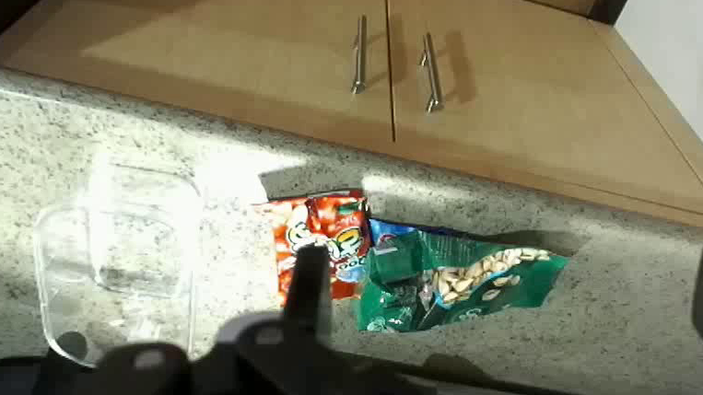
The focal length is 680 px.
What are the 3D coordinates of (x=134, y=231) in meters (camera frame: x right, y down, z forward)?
(-0.201, 0.032, 0.644)

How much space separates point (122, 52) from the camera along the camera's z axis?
71.0 cm

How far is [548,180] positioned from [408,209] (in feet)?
0.589

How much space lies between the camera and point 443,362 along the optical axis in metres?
0.742

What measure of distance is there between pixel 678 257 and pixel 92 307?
0.591m

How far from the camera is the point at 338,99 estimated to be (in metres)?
0.748

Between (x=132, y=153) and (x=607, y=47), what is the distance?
905mm

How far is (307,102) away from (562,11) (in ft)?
2.636

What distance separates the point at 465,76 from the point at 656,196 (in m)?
0.297

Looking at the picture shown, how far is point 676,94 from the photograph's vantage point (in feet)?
3.358

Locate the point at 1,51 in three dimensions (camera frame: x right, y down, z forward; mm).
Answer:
(-321, -135, 644)

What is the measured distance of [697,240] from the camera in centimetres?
64.9

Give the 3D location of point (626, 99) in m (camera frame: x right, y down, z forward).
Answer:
(0.410, -0.146, 0.988)

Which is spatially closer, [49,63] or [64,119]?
[64,119]

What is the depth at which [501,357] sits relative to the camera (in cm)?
73.8

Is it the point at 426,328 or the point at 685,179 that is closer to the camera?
the point at 426,328

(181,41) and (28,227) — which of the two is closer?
(28,227)

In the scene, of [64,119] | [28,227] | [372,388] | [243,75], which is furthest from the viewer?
[243,75]

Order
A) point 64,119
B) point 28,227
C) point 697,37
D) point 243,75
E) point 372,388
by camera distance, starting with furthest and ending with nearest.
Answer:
1. point 697,37
2. point 243,75
3. point 28,227
4. point 64,119
5. point 372,388

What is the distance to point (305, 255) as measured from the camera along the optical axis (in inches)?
5.99

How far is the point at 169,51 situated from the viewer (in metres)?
0.743

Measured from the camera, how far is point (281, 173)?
0.603 m

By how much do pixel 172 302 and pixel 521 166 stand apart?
1.281ft
